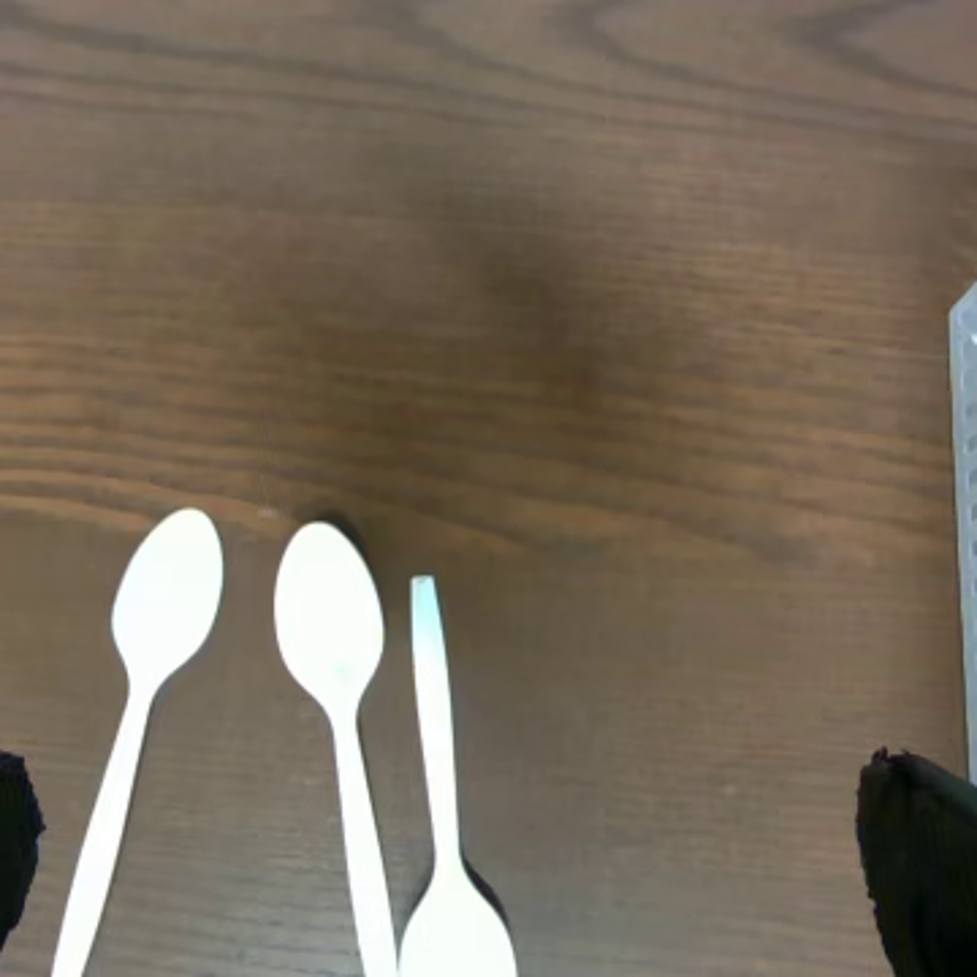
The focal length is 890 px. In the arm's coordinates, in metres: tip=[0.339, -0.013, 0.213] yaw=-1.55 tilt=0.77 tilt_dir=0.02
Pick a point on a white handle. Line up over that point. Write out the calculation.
White handle: at (96, 864)
Where the gripper would land: (428, 786)
Error right in the image ≈ -0.114 m
Error up in the image ≈ -0.028 m
Image right, in the arm's axes = (cos(yaw), sin(yaw)) = (cos(-1.55), sin(-1.55)) = (0.021, -1.000)
Image up, in the arm's axes = (-sin(yaw), cos(yaw)) = (1.000, 0.021)
Move = error right × image right + error up × image up = -0.114 × (0.021, -1.000) + (-0.028) × (1.000, 0.021) = (-0.030, 0.113) m
Goal = tip + move = (0.339, -0.013) + (-0.030, 0.113) = (0.309, 0.100) m
Distance to move = √((-0.030)² + 0.113²) = 0.117 m
Lined up before moving (within 0.02 m)? 0.117 ≥ 0.02, so no
